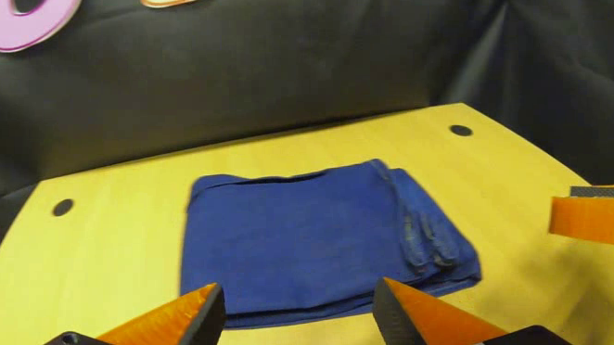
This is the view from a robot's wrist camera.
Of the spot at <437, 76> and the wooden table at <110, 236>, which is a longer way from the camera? The spot at <437, 76>, it's more distant.
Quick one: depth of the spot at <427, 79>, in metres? It's 0.566 metres away.
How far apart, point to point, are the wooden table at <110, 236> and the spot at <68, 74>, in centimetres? Roughly 32.9 centimetres.
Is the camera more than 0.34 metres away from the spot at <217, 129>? Yes
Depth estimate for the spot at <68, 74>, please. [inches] Somewhere near 14.5 inches.
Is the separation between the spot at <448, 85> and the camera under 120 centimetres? Yes
